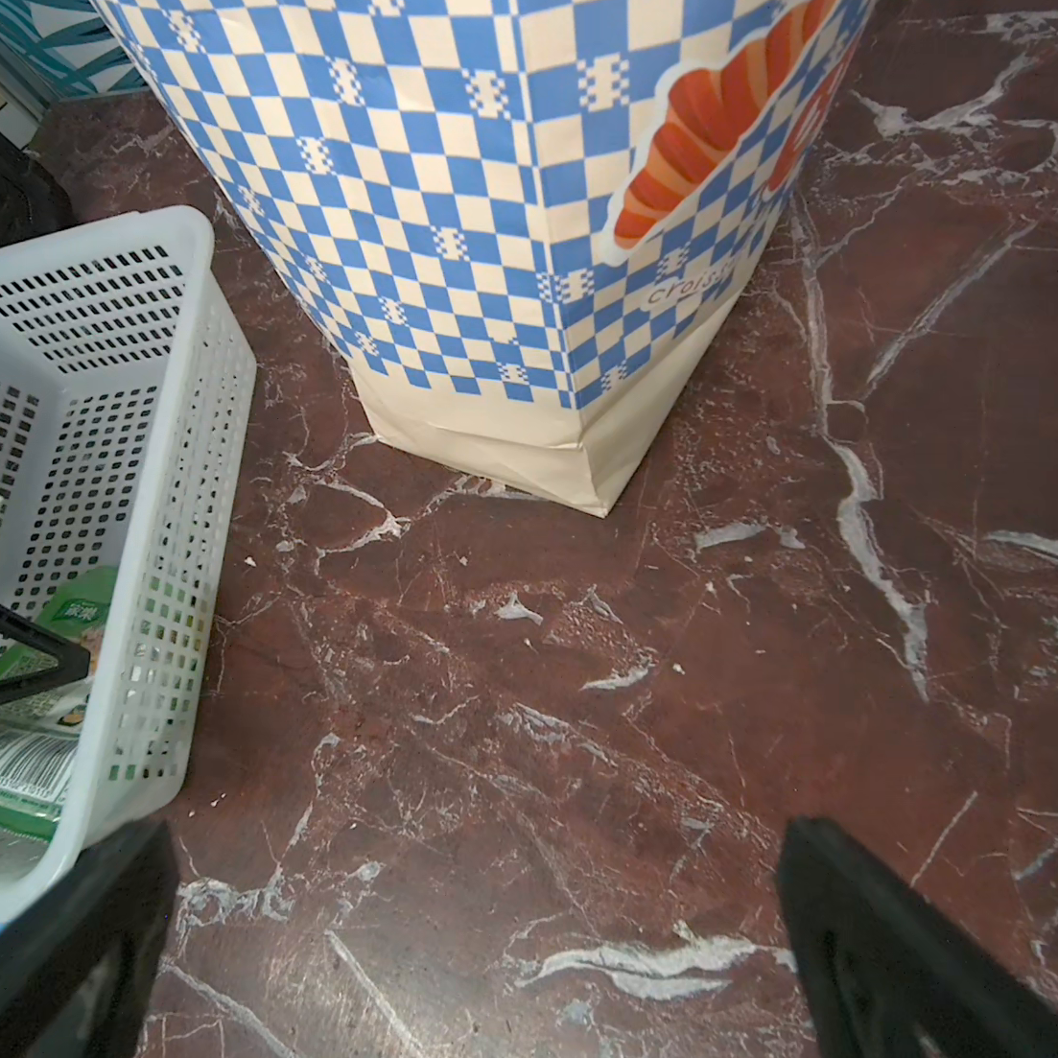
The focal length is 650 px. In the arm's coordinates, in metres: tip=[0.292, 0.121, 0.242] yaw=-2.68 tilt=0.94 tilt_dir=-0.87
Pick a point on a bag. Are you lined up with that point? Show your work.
Bag: at (502, 118)
Spot straight below the gripper: (630, 822)
Offset right in the image ≈ 0.004 m
Offset up in the image ≈ 0.154 m
Image right, in the arm's axes = (cos(yaw), sin(yaw)) = (cos(-2.68), sin(-2.68)) = (-0.895, -0.445)
Image up, in the arm's axes = (-sin(yaw), cos(yaw)) = (0.445, -0.895)
Move = offset right × image right + offset up × image up = 0.004 × (-0.895, -0.445) + 0.154 × (0.445, -0.895) = (0.065, -0.140) m
Goal = tip + move = (0.292, 0.121) + (0.065, -0.140) = (0.357, -0.019) m
Distance to move = √(0.065² + (-0.140)²) = 0.154 m
Lined up (within 0.02 m)? 0.154 ≥ 0.02, so no
